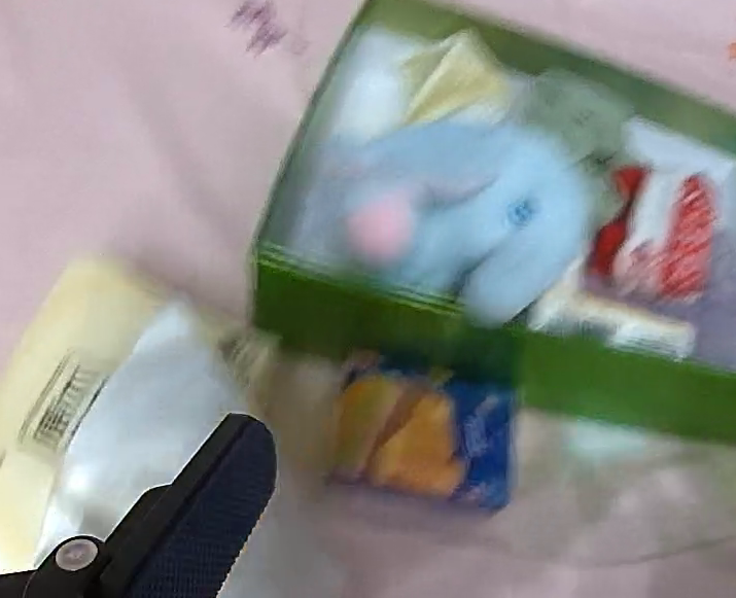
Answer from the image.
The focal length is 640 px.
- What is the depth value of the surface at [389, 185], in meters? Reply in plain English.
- From the lens, the surface at [389, 185] is about 0.214 m away.
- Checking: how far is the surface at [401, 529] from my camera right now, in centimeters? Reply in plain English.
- Seen from the camera, the surface at [401, 529] lies at a depth of 24.2 cm.
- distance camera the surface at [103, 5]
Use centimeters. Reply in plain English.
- The surface at [103, 5] is at a depth of 35.7 cm.
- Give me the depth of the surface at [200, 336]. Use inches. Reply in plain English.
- The z-distance from the camera to the surface at [200, 336] is 8.4 in.
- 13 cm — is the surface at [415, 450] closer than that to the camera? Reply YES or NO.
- NO
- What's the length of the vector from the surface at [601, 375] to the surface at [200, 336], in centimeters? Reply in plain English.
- The distance separating the surface at [601, 375] and the surface at [200, 336] is roughly 15.4 cm.
